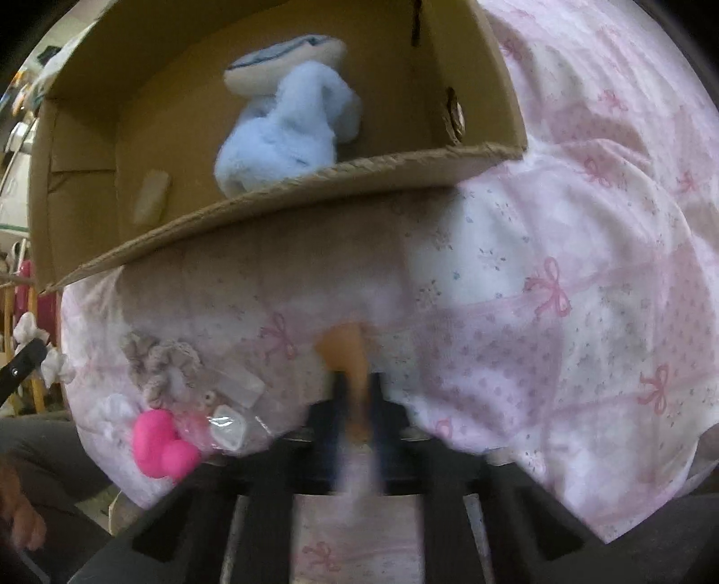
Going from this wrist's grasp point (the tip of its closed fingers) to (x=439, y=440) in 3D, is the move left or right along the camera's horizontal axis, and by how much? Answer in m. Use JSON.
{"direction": "right", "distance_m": 0.024}

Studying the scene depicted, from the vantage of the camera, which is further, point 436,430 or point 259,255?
point 259,255

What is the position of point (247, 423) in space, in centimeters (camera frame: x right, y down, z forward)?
(-6.0, 6.2, 13.4)

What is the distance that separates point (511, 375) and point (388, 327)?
0.058m

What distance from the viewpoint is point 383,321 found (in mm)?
114

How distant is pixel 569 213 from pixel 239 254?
164 millimetres

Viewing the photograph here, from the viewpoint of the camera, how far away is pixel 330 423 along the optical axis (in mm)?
86

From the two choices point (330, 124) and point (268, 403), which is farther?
point (268, 403)

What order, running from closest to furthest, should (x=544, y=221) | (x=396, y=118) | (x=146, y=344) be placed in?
1. (x=544, y=221)
2. (x=396, y=118)
3. (x=146, y=344)

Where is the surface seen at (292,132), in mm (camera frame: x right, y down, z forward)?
(-21, -58, 75)

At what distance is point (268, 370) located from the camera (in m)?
0.133

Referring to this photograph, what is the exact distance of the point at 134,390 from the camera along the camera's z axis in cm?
16.1

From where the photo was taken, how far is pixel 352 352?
0.115 metres

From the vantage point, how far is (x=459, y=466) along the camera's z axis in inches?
2.53

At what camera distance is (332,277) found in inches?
4.78

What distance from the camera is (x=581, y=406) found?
9.7cm

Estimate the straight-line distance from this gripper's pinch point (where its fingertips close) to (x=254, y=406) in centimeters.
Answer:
5.8

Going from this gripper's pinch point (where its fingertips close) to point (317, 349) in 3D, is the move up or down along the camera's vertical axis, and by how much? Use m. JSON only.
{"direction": "up", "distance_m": 0.019}

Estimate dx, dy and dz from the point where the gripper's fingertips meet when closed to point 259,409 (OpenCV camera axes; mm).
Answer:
(-53, 15, 4)

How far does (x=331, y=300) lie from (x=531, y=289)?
8.6 cm

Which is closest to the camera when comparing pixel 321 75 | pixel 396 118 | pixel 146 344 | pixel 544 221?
pixel 321 75

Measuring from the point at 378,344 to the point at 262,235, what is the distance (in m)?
0.080

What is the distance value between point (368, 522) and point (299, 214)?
6.23 inches

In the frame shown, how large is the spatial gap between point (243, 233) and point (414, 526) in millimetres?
176

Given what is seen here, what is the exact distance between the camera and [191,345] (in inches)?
5.75

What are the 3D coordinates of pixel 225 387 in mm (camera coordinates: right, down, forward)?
(-74, 43, 139)

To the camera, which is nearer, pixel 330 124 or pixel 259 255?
pixel 330 124
